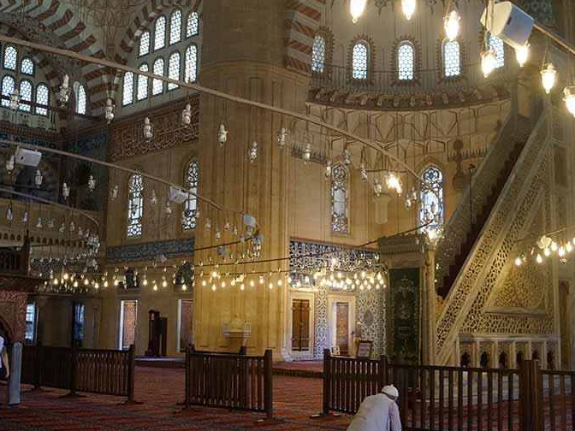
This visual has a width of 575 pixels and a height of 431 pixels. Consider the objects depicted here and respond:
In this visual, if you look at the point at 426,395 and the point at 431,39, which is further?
the point at 431,39

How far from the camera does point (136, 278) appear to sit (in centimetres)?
1988

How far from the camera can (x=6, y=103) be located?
2090 centimetres

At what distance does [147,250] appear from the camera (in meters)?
19.8

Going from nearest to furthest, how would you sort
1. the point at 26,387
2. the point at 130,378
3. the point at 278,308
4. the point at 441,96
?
the point at 130,378
the point at 26,387
the point at 278,308
the point at 441,96

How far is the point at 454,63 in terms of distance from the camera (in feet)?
62.7

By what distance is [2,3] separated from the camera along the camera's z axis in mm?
19662

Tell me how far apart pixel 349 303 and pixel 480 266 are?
10605mm

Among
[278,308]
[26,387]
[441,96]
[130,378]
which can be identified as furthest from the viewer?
[441,96]

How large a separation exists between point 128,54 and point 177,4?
6.97 ft

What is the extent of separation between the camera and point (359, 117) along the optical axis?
19.3 metres

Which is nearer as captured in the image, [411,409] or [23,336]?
[411,409]

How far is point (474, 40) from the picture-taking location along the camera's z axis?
19.0 metres

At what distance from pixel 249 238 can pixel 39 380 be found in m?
4.43

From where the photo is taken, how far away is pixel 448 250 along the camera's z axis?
883cm

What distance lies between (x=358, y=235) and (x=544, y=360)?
393 inches

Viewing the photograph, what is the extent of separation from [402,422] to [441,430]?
443mm

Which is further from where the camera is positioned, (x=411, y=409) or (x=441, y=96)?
(x=441, y=96)

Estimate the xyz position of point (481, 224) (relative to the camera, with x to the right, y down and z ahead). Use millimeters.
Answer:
(2327, 108, 9326)

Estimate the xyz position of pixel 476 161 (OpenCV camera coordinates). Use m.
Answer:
(4.42, -1.27, 18.18)

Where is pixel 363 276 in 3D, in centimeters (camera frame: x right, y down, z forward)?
(178, 144, 1838)

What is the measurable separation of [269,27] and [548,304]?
7438mm

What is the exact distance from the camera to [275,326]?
14.2 meters
